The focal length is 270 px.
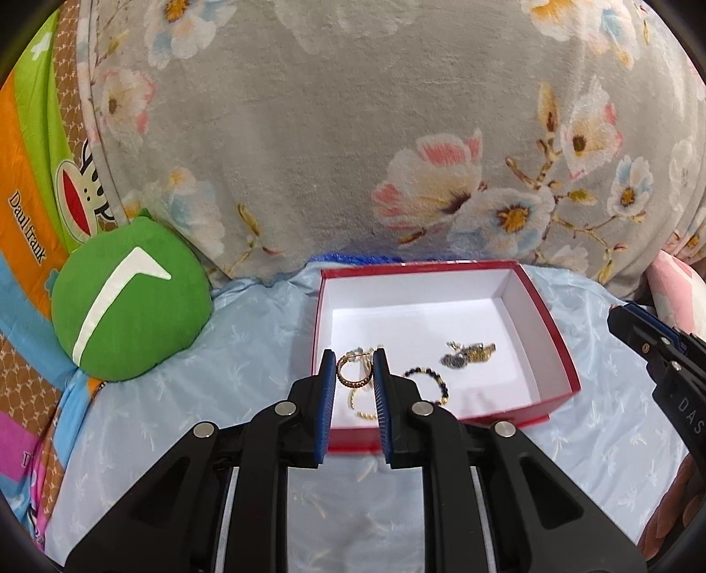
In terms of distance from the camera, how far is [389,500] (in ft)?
0.778

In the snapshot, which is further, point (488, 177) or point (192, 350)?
point (192, 350)

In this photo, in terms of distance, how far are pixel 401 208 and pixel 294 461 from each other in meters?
0.420

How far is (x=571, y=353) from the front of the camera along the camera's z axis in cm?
35.4

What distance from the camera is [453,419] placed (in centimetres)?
7.0

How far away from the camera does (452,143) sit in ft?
1.097

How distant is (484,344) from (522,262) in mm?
248

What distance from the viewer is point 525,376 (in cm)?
34.3

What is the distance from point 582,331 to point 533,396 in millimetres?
180

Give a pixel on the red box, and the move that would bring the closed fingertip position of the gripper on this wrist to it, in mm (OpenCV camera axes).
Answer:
[556, 353], offset (280, 57, 158)

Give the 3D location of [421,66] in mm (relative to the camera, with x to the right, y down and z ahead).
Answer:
(87, -281, 255)

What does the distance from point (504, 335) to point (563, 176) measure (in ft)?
0.996

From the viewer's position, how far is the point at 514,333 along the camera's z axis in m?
0.398

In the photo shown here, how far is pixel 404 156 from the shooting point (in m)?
0.360

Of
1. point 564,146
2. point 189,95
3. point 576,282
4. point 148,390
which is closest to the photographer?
point 189,95

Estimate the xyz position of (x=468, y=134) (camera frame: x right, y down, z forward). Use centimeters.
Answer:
(16.6, -21.8, 32.1)

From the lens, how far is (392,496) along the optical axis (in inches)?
9.52

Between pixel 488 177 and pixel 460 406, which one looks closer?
pixel 460 406
